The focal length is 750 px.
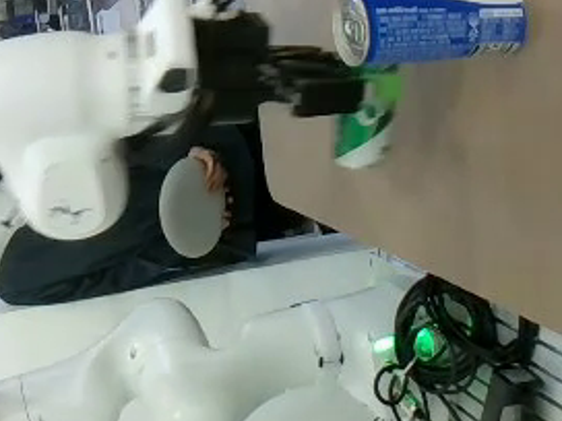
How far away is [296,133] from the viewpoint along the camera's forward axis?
984mm

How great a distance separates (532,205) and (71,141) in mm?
356

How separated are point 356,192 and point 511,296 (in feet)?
0.94

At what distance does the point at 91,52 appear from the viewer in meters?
0.56

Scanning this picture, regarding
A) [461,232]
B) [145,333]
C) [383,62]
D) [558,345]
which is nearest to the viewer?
[383,62]

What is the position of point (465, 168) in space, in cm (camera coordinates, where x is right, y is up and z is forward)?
(15.8, 3.7, 62.5)

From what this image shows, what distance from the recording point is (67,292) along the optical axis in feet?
5.76

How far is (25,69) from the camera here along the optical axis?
1.804ft

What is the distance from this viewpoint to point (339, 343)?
3.101 feet

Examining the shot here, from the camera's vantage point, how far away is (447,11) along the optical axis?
0.48 meters

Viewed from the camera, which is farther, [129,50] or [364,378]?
[364,378]

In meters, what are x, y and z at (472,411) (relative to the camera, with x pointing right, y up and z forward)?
(0.237, -0.243, 0.874)

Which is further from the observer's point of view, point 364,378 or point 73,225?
point 364,378

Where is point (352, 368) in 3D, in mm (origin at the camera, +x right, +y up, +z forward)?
(93, -202, 945)

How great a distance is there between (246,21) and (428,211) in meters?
0.25

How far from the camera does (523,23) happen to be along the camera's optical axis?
506 mm

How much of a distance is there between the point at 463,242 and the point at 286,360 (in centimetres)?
34.9

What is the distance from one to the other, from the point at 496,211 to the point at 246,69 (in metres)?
0.23

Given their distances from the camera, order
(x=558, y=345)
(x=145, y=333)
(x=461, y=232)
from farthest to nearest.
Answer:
(x=145, y=333) > (x=558, y=345) > (x=461, y=232)

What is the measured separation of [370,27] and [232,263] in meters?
1.50

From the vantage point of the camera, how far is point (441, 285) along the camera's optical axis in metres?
0.90

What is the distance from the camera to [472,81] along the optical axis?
0.59m

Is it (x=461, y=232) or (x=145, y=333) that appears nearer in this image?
(x=461, y=232)
